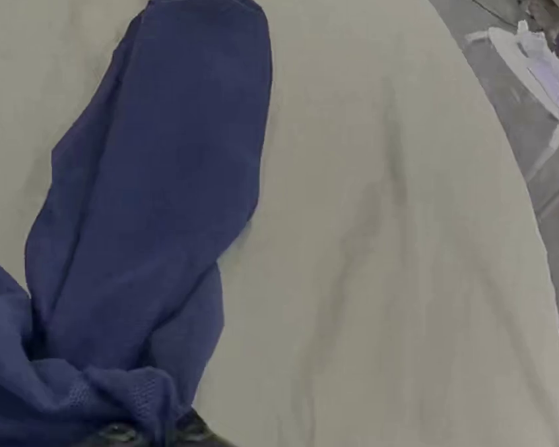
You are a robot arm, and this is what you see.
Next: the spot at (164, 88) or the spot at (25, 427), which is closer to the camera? spot at (25, 427)
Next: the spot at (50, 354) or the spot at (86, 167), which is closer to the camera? spot at (50, 354)
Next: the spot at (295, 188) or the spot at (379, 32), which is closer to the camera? spot at (295, 188)
